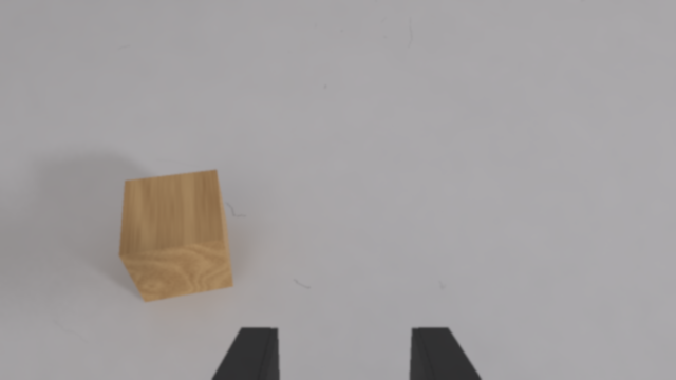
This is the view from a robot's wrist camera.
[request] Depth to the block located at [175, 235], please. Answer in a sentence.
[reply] Seen from the camera, the block located at [175, 235] lies at a depth of 149 mm.
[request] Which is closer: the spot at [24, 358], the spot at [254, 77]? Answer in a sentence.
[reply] Depth-wise, of the spot at [24, 358] and the spot at [254, 77], the nearer is the spot at [24, 358].
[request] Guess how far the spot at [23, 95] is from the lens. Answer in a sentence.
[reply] From the lens, the spot at [23, 95] is about 238 mm away.
